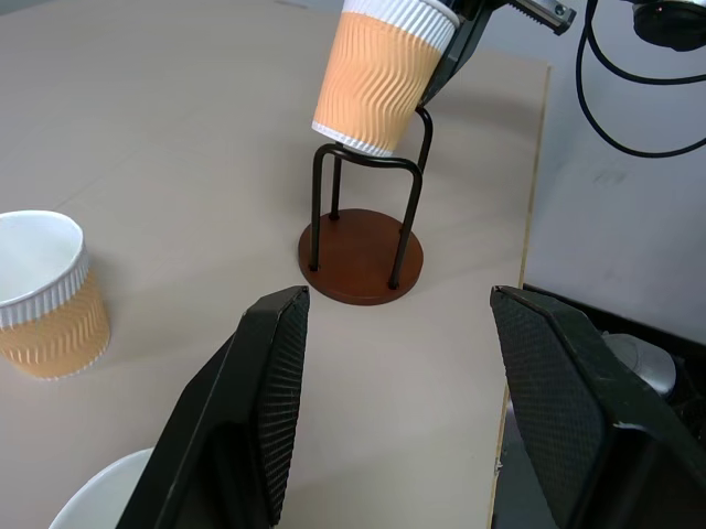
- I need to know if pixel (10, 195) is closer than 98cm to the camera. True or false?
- true
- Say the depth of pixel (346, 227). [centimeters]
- 38.3cm
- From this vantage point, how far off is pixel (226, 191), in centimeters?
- 41.5cm
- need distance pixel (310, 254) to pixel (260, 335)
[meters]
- 0.267m
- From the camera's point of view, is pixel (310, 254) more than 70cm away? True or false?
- false
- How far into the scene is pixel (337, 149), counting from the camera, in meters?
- 0.276m
